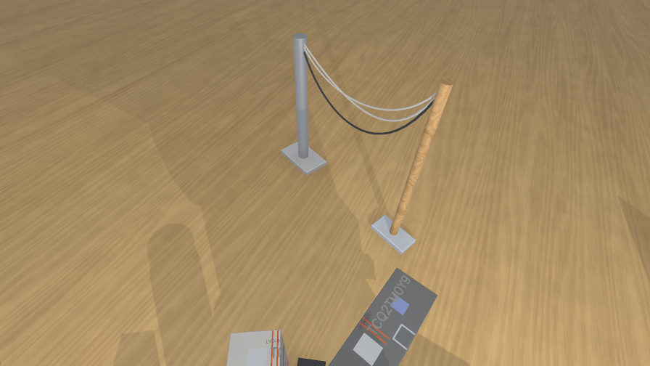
40 inches — is pixel column 464, row 187 closer than that to the camera? Yes or no?

yes

Between pixel column 309, row 161 and pixel column 307, row 362, what's the distance?

20.7 inches

Pixel column 310, row 115 and pixel column 421, row 157: which is further from the camera?

pixel column 310, row 115

Depth of pixel column 301, row 147 from the viewer?

34.0 inches

How far does the camera sit from pixel column 629, row 56?

58.3 inches

Pixel column 307, row 362 or pixel column 309, row 161, farther from camera?

pixel column 309, row 161

how far between pixel column 310, row 115 and pixel column 421, row 157

23.8 inches

